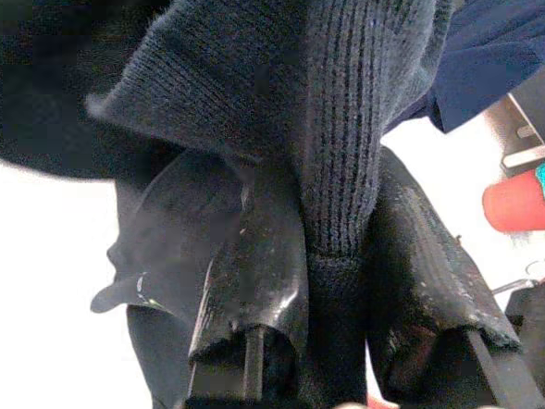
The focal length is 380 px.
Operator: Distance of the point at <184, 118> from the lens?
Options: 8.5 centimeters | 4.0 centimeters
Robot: 8.5 centimeters
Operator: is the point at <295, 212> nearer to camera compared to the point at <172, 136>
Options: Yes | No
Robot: Yes
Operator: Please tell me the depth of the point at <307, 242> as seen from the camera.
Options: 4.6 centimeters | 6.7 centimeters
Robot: 6.7 centimeters
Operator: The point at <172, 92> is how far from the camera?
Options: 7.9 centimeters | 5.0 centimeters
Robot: 7.9 centimeters
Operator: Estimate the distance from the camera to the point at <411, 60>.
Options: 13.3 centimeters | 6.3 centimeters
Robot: 6.3 centimeters
